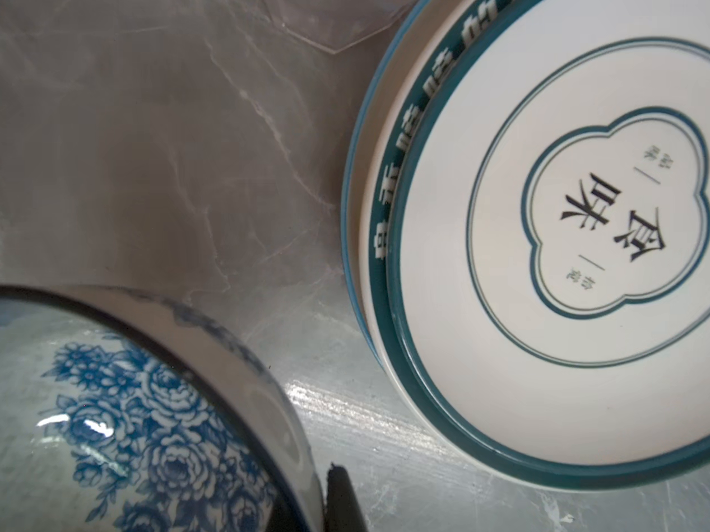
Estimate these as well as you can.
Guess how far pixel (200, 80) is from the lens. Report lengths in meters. Around 0.154 meters.
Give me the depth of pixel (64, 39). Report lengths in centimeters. 14.4 centimeters, roughly.
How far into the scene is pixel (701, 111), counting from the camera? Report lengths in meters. 0.153 meters.
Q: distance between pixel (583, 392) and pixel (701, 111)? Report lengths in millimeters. Looks like 109 millimeters.
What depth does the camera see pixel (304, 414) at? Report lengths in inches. 7.6 inches from the camera.
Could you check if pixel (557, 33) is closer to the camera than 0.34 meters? yes
